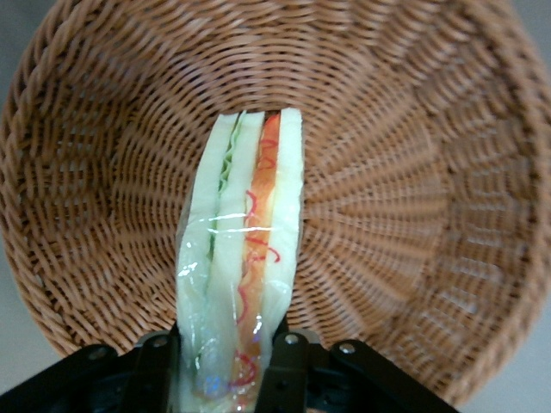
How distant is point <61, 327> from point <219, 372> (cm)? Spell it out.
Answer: twelve centimetres
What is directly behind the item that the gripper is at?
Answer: A round woven wicker basket
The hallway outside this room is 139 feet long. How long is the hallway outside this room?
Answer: The hallway is 139 feet long.
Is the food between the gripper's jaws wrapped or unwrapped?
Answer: Wrapped
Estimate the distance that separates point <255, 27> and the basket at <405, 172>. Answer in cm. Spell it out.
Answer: twelve centimetres
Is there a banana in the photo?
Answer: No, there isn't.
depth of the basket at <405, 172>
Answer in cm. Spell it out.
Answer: twenty centimetres
